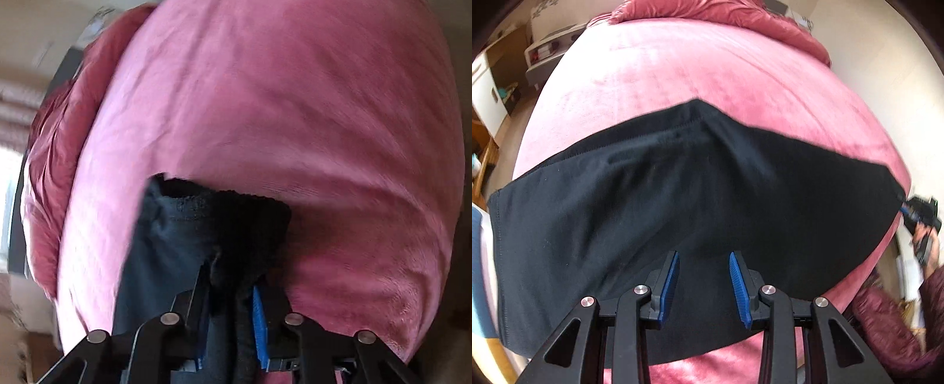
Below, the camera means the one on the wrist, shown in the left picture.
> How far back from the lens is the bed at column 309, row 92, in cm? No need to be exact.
About 15 cm
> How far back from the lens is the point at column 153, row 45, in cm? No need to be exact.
About 52 cm
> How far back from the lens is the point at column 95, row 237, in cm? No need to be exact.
About 44 cm
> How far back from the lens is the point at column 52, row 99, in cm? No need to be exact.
About 129 cm
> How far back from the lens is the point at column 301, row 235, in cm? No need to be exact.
About 13 cm
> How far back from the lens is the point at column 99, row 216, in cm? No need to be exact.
About 44 cm
